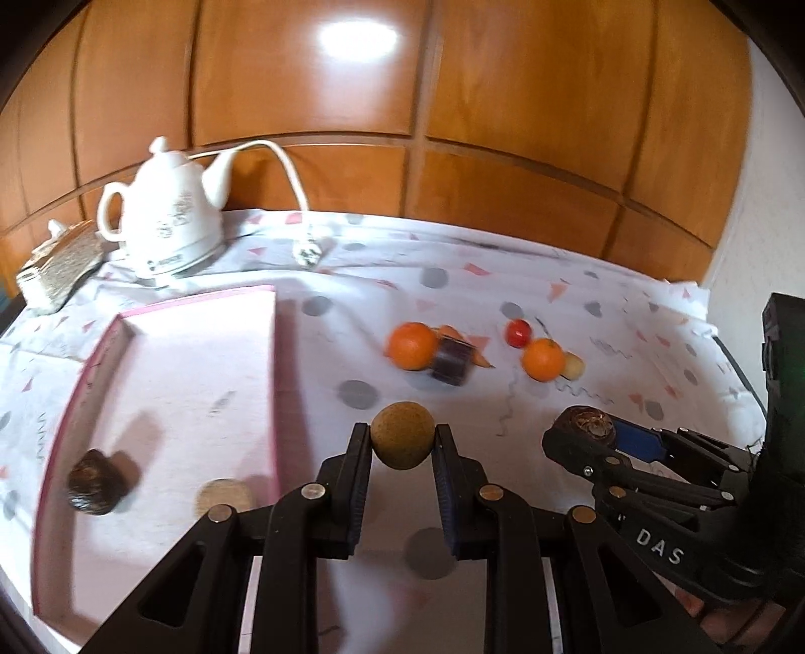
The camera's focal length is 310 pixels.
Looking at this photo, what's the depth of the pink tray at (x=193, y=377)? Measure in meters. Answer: 0.208m
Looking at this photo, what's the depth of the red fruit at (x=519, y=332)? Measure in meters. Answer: 0.284m
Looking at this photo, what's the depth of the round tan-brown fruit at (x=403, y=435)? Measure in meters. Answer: 0.109m
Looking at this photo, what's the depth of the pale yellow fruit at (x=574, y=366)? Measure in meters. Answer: 0.258m
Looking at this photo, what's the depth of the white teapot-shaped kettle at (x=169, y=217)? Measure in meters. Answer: 0.271m
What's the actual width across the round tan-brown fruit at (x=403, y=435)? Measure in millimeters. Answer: 24mm
